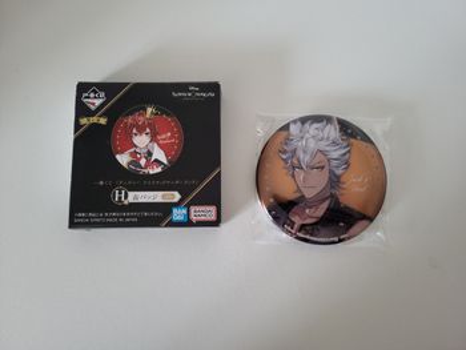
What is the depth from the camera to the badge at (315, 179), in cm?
20.2
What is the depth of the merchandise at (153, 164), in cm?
20.2
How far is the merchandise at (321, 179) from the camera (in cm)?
20.2
